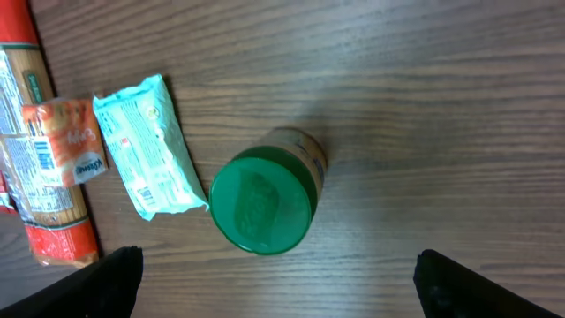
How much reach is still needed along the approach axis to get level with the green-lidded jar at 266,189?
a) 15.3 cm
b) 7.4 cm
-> b
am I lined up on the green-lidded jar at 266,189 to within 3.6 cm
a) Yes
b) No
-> a
